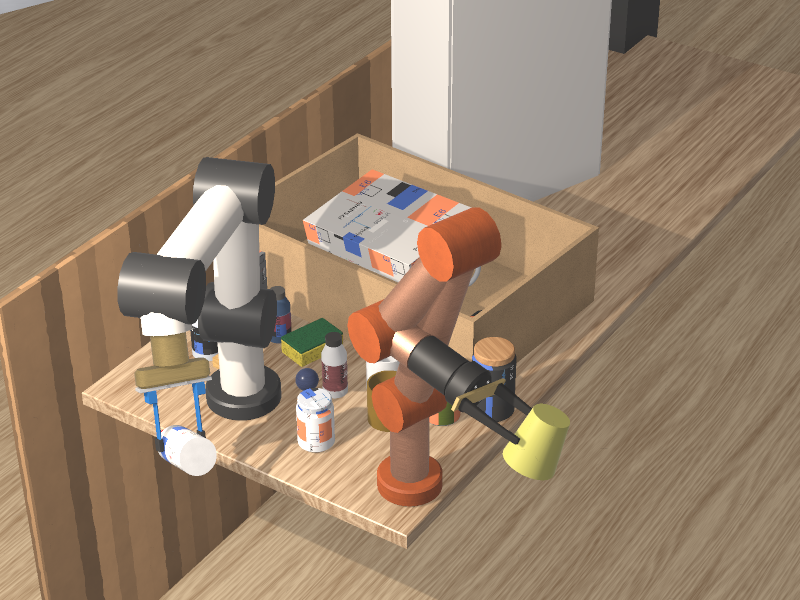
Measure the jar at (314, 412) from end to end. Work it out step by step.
Physical size ≈ 11.2 cm
Endpoints: (313, 388), (316, 452)
Size in pixels = sqrt((316 - 313)^2 + (452 - 388)^2) = 64 px
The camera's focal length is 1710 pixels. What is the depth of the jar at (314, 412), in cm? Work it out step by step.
Depth = focal length * physical size / size in pixels = 1710 * 11.2 / 64 = 299.2 cm
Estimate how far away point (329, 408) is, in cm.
293.7
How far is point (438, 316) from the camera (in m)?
2.589
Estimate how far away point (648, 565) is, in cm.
398.7
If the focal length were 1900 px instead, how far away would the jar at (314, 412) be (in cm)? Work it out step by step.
Depth = focal length * physical size / size in pixels = 1900 * 11.2 / 64 = 332.5 cm
